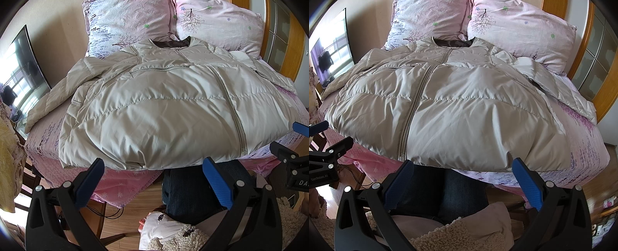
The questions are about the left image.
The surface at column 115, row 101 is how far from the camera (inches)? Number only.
6.6
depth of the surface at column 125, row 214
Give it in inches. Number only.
24.1
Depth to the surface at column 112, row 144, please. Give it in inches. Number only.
5.1
